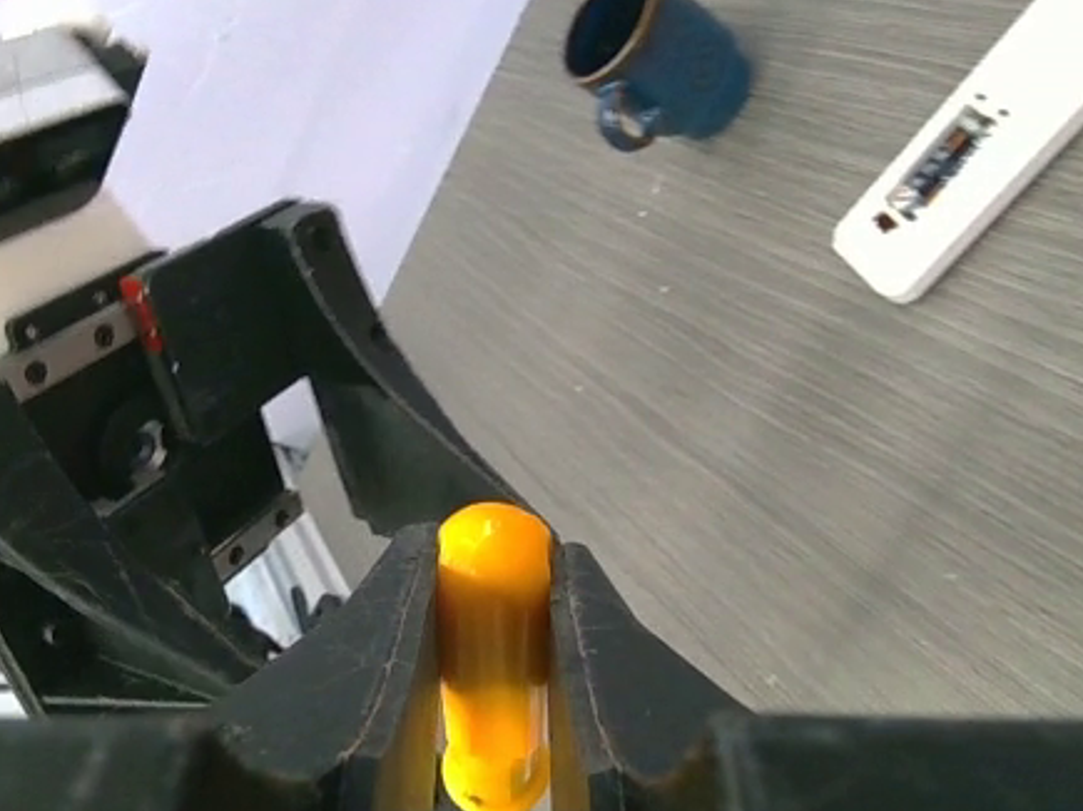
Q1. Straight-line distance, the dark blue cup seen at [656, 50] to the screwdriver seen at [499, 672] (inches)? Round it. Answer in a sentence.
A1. The estimated distance from the screwdriver seen at [499, 672] to the dark blue cup seen at [656, 50] is 15 in.

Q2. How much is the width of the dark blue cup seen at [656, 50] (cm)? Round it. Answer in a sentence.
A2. A gripper closing on the dark blue cup seen at [656, 50] needs an opening of about 9 cm.

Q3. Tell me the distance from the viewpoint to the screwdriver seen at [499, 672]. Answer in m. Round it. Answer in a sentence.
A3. The distance between the lens and the screwdriver seen at [499, 672] is 0.14 m.

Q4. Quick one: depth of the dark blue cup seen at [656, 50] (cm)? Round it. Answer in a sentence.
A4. The dark blue cup seen at [656, 50] sits 45 cm from the camera.

